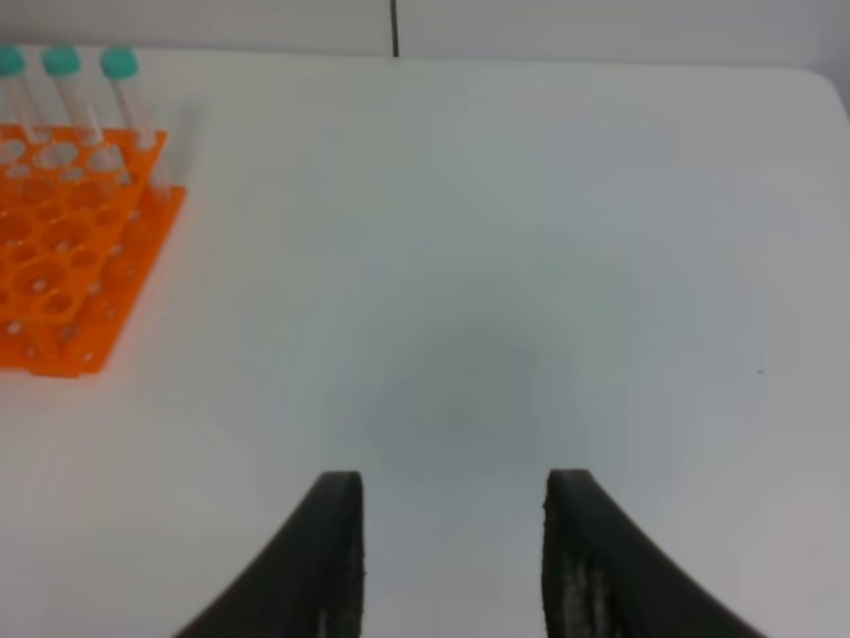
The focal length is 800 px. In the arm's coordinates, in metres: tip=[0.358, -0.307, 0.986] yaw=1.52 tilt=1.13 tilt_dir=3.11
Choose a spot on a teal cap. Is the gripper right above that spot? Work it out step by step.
Teal cap: pixel (120, 65)
Where the gripper would land: below the image
Error right in the image: about -0.183 m
Error up in the image: about 0.365 m
Image right, in the arm's axes = (cos(yaw), sin(yaw)) = (cos(1.52), sin(1.52)) = (0.051, 0.999)
Image up, in the arm's axes = (-sin(yaw), cos(yaw)) = (-0.999, 0.051)
Move = error right * image right + error up * image up = -0.183 * (0.051, 0.999) + 0.365 * (-0.999, 0.051) = (-0.374, -0.164) m
Goal = tip + move = (0.358, -0.307) + (-0.374, -0.164) = (-0.016, -0.471) m
Distance to move = sqrt((-0.374)^2 + (-0.164)^2) = 0.408 m
Lined up (within 0.02 m)? 0.408 >= 0.02, so no
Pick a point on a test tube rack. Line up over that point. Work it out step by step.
Test tube rack: pixel (84, 231)
Where the gripper would land: below the image
Error right in the image: about -0.204 m
Error up in the image: about 0.291 m
Image right, in the arm's axes = (cos(yaw), sin(yaw)) = (cos(1.52), sin(1.52)) = (0.051, 0.999)
Image up, in the arm's axes = (-sin(yaw), cos(yaw)) = (-0.999, 0.051)
Move = error right * image right + error up * image up = -0.204 * (0.051, 0.999) + 0.291 * (-0.999, 0.051) = (-0.301, -0.189) m
Goal = tip + move = (0.358, -0.307) + (-0.301, -0.189) = (0.057, -0.496) m
Distance to move = sqrt((-0.301)^2 + (-0.189)^2) = 0.355 m
Already lined up (within 0.02 m)? 0.355 >= 0.02, so no
